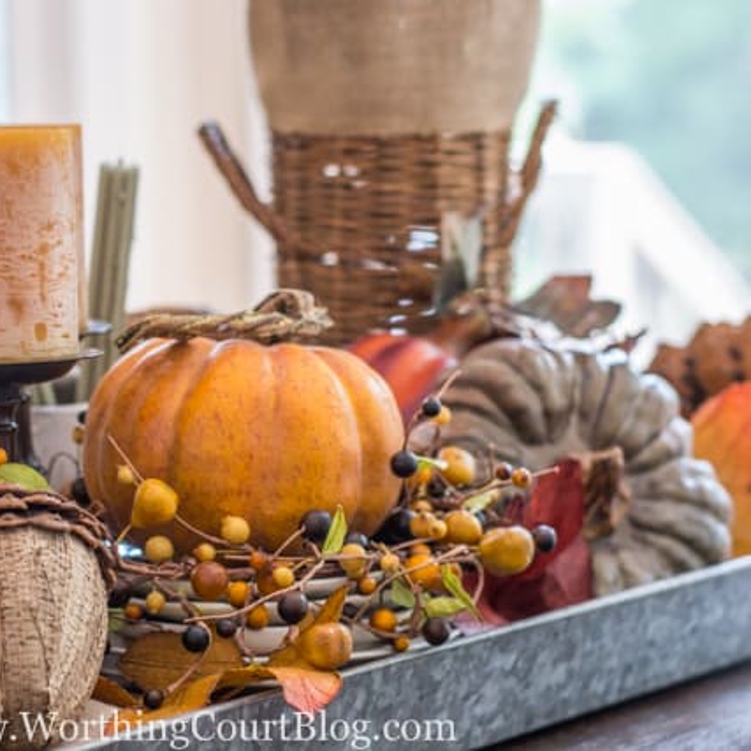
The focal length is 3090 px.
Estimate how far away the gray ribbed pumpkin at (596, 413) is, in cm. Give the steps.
Edges: (486, 344), (709, 565)
Real span ~ 16.2 cm
Apparent span = sqrt((709 - 486)**2 + (565 - 344)**2) = 314 px
Distance = focal length * real span / apparent span = 3090 * 16.2 / 314 = 159.4 cm
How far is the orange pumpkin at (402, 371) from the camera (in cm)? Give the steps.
Edges: (351, 344), (411, 420)
Real span ~ 5.3 cm
Apparent span = sqrt((411 - 351)**2 + (420 - 344)**2) = 97 px
Distance = focal length * real span / apparent span = 3090 * 5.3 / 97 = 168.8 cm
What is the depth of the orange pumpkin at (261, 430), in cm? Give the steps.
Edges: (84, 424), (402, 446)
Real span ~ 14.6 cm
Apparent span = sqrt((402 - 84)**2 + (446 - 424)**2) = 319 px
Distance = focal length * real span / apparent span = 3090 * 14.6 / 319 = 141.4 cm
